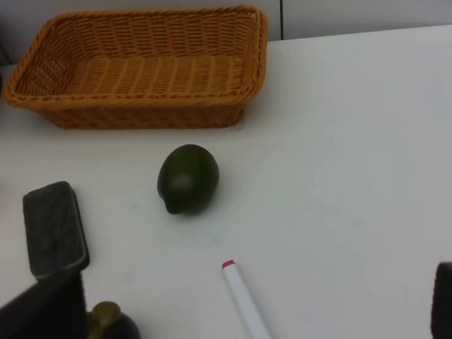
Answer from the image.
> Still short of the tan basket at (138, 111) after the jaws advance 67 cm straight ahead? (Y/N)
N.
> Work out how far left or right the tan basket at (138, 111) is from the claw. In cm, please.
Left: 11.2 cm.
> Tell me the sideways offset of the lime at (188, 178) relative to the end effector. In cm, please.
Left: 4.8 cm.
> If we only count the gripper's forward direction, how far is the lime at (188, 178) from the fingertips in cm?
Roughly 30.3 cm.
